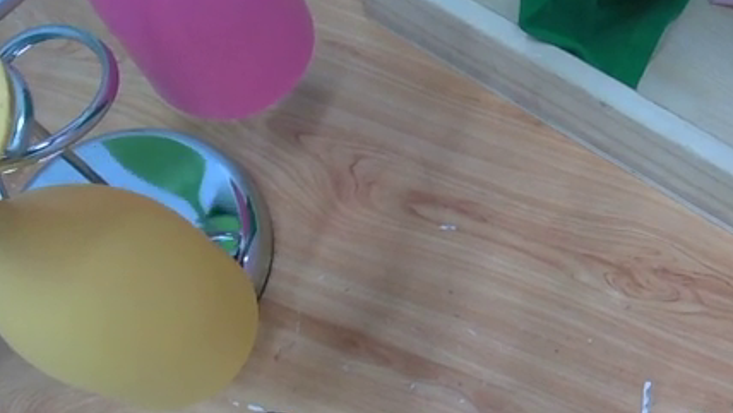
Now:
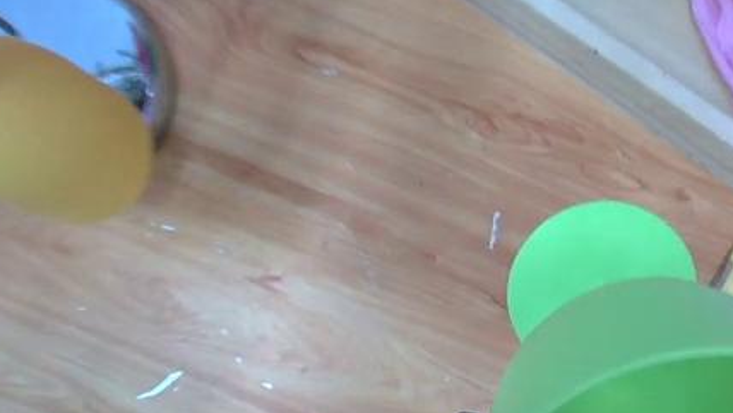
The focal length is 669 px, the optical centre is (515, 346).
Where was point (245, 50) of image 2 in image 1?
[354, 207]
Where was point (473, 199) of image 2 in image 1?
[618, 367]
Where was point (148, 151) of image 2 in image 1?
[253, 319]
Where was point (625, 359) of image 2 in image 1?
moved
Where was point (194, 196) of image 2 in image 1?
[288, 370]
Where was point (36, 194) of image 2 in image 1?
[121, 376]
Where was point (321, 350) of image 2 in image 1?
out of view
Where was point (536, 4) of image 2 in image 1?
[695, 147]
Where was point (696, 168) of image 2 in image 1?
out of view
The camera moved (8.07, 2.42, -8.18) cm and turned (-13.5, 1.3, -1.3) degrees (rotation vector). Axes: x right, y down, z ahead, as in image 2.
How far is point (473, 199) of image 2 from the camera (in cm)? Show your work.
Same point in image 1: (618, 367)
Lens distortion: small
Corrected for the turn = (618, 367) rotated by (13.5, -1.3, 1.3) degrees = (606, 210)
Disparity in x = 606 - 473 = 133 px
Pixels from centre = 606 - 515 = 91 px
Depth = (focal length × move right - pixels from centre × move ahead) / disparity = (669 × 8.07 - 91 × (-8.18)) / 133 = (5398.83 - (-744.38)) / 133 = 6143.21 / 133 = 46.2 cm
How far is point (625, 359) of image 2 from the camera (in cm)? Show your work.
Same point in image 1: it moved, so can't triangulate
Estimated depth ≈ 10.6 cm
